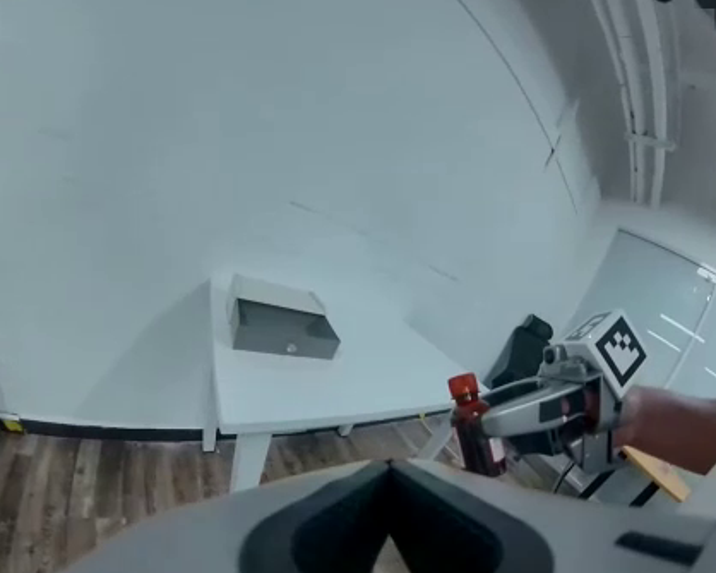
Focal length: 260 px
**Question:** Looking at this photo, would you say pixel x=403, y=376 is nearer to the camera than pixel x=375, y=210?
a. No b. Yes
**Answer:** b

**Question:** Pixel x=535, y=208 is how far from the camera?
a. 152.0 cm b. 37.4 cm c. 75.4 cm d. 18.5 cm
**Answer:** a

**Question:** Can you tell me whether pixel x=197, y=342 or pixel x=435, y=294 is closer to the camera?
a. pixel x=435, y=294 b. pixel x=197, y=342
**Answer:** b

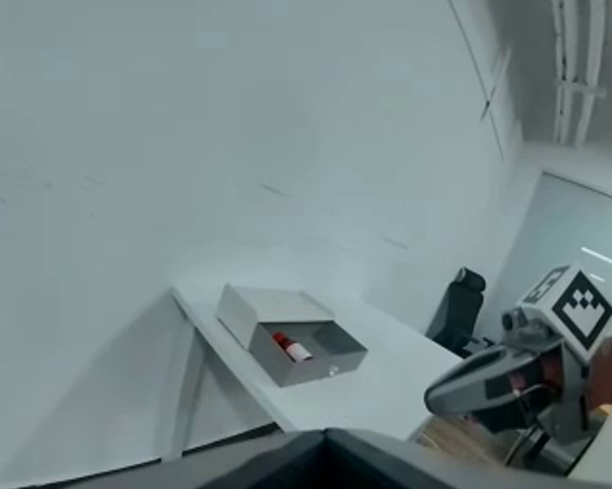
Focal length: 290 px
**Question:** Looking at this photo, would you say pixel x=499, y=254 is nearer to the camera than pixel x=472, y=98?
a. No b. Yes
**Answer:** a

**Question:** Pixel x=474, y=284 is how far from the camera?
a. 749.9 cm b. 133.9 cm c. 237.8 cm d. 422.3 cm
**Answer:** c

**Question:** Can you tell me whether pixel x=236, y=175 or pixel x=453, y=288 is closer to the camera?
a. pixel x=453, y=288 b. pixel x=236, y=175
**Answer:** b

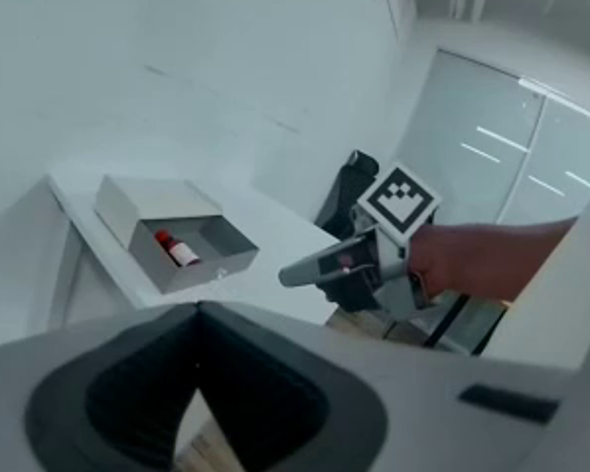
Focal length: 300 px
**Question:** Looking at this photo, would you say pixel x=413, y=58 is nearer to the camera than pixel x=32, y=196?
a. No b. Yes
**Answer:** a

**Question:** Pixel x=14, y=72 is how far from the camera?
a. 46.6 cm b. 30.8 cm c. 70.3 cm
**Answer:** b

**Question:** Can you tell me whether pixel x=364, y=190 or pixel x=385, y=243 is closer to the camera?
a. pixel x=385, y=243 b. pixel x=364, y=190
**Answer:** a

